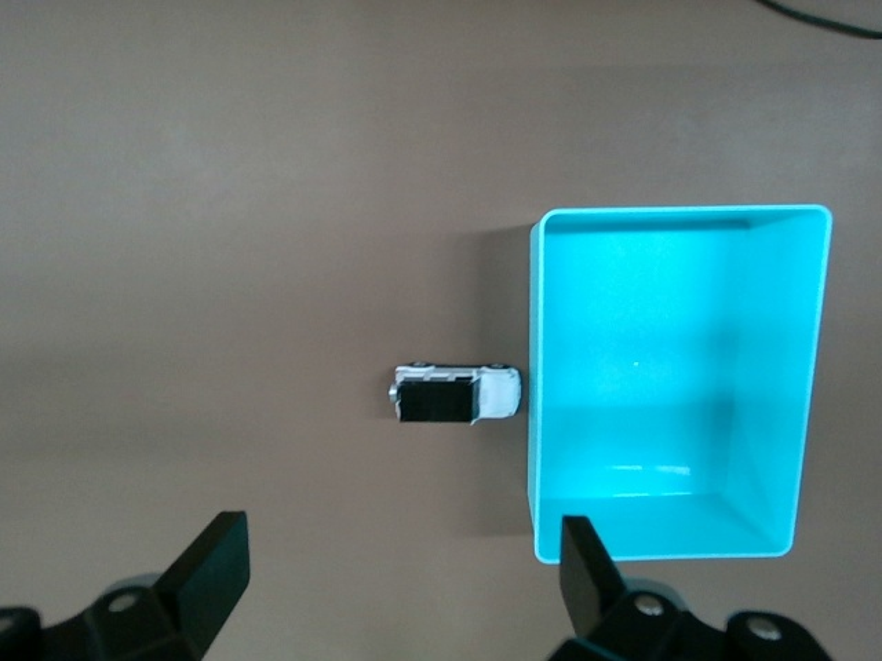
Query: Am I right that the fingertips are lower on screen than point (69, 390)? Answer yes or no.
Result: Yes
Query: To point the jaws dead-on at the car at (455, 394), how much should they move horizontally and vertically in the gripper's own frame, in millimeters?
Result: 23 millimetres right, 28 millimetres down
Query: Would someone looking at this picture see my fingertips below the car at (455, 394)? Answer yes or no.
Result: Yes
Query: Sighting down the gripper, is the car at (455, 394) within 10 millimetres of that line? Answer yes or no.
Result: No
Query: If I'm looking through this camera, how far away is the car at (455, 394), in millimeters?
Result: 461 millimetres
